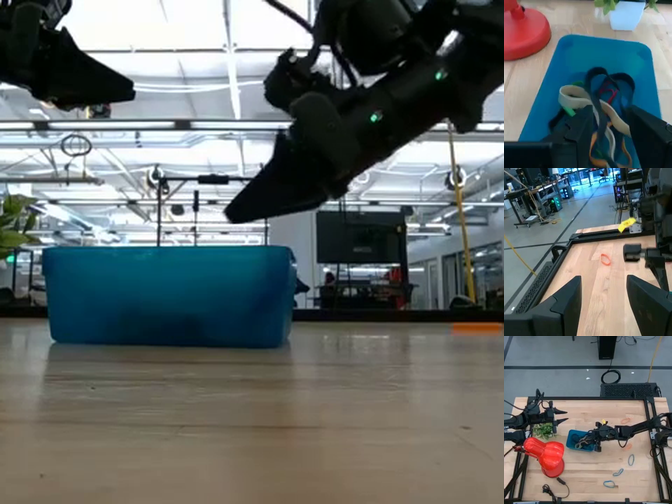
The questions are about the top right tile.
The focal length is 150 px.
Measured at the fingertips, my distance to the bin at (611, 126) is 80 mm.
